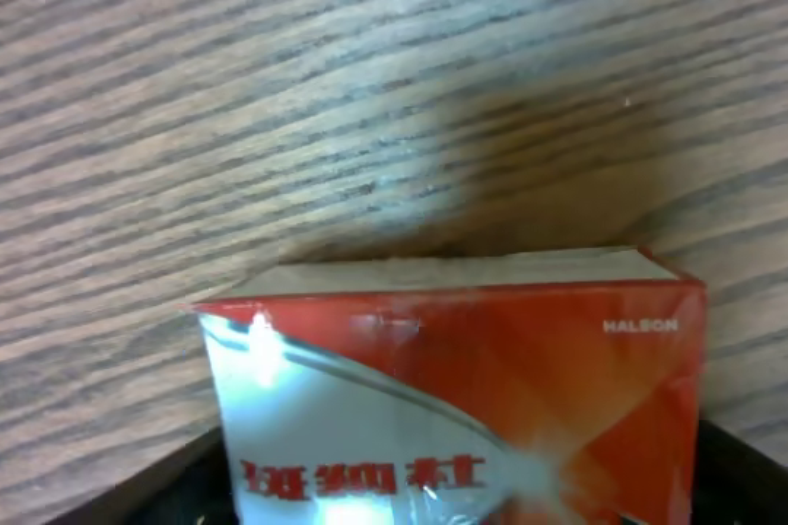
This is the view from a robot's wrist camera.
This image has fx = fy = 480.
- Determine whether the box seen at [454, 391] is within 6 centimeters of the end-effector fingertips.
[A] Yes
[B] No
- [A] Yes
